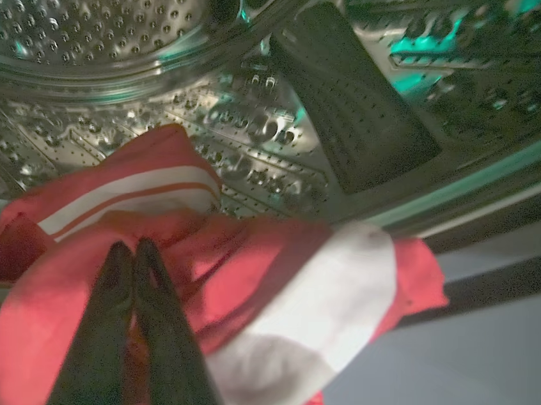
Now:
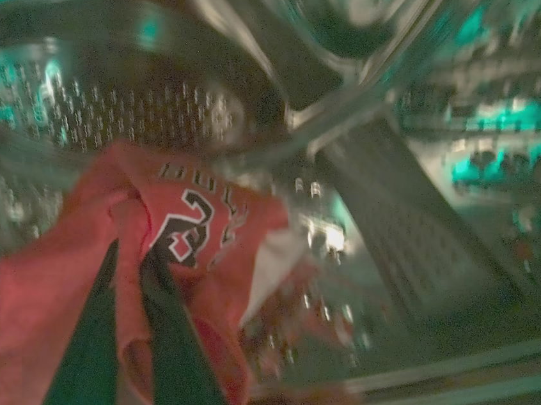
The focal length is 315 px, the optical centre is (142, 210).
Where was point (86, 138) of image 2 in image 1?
[47, 39]
